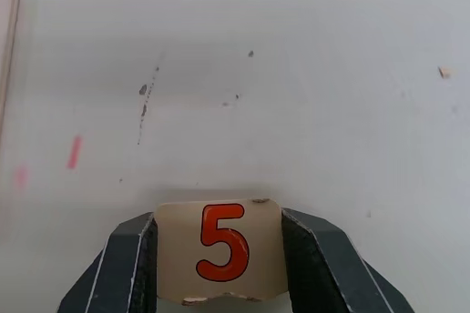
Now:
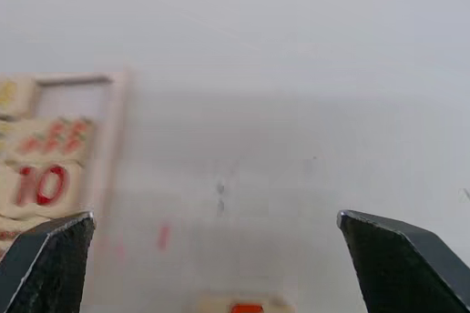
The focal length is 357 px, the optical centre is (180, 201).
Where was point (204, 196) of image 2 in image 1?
[121, 102]
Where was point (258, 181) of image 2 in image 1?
[188, 77]
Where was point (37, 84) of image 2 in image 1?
out of view
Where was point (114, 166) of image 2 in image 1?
[7, 71]
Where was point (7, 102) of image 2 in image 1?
out of view
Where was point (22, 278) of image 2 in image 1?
on the gripper
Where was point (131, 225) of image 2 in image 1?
[32, 144]
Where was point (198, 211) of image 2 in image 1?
[114, 120]
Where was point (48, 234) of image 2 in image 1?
on the gripper
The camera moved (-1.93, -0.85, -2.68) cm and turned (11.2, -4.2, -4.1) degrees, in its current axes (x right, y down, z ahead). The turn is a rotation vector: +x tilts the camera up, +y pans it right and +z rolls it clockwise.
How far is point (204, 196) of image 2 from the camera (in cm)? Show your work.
Same point in image 1: (121, 102)
Lens distortion: small
Without the rotation = (121, 102) rotated by (-11.2, 4.2, 4.1) degrees = (154, 172)
Parallax in x = 154 - 204 = -50 px
Pixels from centre = 154 - 180 = -26 px
Depth = (focal length * move right - pixels from centre * move ahead) / parallax = (357 * (-1.93) - (-26) * (-2.68)) / (-50) = (-689.01 - 69.68) / (-50) = -758.69 / (-50) = 15.2 cm
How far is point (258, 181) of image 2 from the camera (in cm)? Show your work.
Same point in image 1: (188, 77)
Lens distortion: small
Without the rotation = (188, 77) rotated by (-11.2, 4.2, 4.1) degrees = (219, 152)
Parallax in x = 219 - 258 = -39 px
Pixels from centre = 219 - 180 = 39 px
Depth = (focal length * move right - pixels from centre * move ahead) / parallax = (357 * (-1.93) - 39 * (-2.68)) / (-39) = (-689.01 - (-104.52)) / (-39) = -584.49 / (-39) = 15.0 cm
